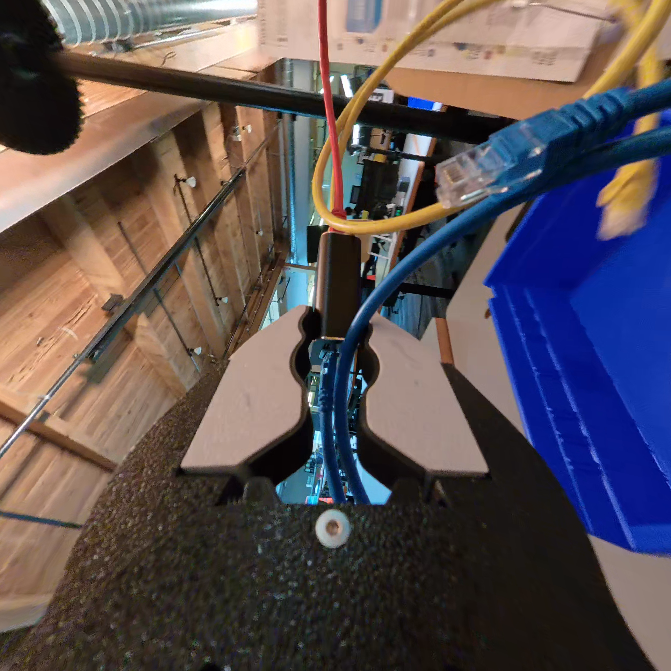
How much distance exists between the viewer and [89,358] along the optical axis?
7.874 feet

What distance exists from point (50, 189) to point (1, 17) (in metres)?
1.080

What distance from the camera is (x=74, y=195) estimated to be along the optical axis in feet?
7.851

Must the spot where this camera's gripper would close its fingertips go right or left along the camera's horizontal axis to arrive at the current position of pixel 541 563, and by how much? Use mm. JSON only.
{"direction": "right", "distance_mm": 36}

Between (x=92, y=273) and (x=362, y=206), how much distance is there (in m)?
2.667

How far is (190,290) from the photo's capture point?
441.1 cm

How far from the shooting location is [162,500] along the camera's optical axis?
5.6cm

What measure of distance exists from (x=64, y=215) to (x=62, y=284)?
0.630m

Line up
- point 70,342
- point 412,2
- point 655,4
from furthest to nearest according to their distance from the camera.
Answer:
point 70,342, point 412,2, point 655,4

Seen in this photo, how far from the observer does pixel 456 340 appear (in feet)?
2.286

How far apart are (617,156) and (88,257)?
3344 mm

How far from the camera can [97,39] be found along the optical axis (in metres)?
1.676

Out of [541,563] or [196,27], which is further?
[196,27]

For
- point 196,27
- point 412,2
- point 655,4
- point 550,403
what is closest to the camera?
point 655,4

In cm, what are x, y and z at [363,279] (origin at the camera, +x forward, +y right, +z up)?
(446.7, 44.6, 88.4)

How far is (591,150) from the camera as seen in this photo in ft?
0.229

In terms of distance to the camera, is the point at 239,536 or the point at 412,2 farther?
the point at 412,2

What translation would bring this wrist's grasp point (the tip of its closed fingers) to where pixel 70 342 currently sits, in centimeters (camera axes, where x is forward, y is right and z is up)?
(247.7, -246.3, -7.4)

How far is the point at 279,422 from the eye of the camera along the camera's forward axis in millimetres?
72

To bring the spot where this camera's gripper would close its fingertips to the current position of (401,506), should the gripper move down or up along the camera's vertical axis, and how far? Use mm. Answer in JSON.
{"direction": "down", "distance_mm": 43}

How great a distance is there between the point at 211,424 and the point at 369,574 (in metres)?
0.049

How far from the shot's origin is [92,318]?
2.811m

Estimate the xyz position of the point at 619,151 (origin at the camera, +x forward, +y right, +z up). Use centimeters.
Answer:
(6.8, 6.9, 4.5)

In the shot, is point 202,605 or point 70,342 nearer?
point 202,605

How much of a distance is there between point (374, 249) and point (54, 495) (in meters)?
3.768

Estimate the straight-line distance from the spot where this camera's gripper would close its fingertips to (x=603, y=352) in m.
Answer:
0.335

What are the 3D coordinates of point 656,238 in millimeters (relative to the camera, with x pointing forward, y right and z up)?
(272, 310, 94)
